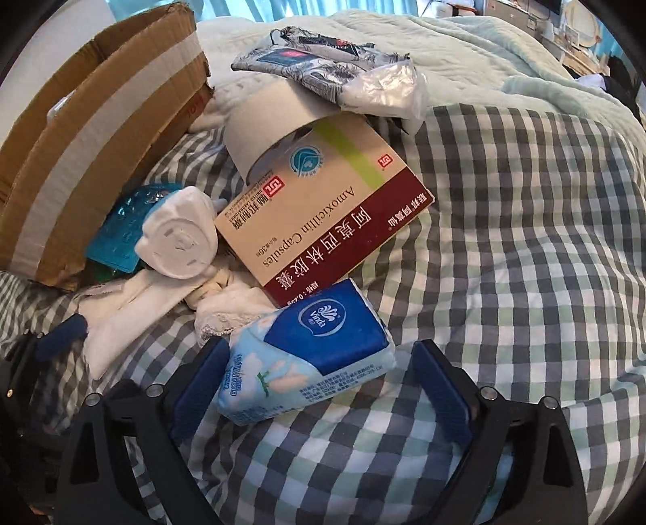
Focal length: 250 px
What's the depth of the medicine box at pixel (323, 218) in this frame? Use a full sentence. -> From the lens, the medicine box at pixel (323, 218) is about 12.6 cm away.
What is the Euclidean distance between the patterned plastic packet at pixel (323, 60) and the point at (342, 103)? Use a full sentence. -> The patterned plastic packet at pixel (323, 60) and the point at (342, 103) sit about 3.6 cm from each other.
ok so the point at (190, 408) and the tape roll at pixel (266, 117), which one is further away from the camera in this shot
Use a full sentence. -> From the camera's viewpoint, the farther of the point at (190, 408) and the tape roll at pixel (266, 117) is the tape roll at pixel (266, 117).
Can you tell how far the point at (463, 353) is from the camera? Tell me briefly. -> The point at (463, 353) is at a depth of 10.5 cm.
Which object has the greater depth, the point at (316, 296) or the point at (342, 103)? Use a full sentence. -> Of the point at (316, 296) and the point at (342, 103), the one farther from the camera is the point at (316, 296).
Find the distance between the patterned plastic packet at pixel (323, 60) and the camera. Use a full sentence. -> The patterned plastic packet at pixel (323, 60) sits 9.3 cm from the camera.
